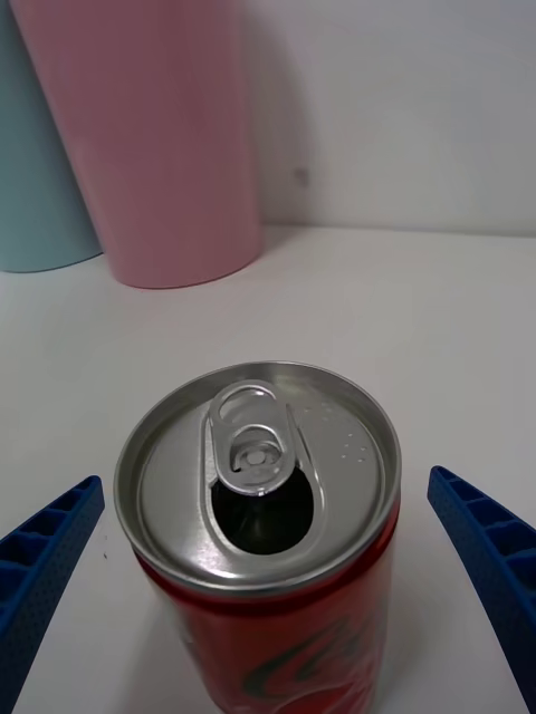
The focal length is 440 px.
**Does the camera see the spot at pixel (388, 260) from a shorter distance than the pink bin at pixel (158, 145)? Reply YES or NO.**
NO

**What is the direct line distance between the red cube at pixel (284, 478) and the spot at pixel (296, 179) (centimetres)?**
Not in this picture

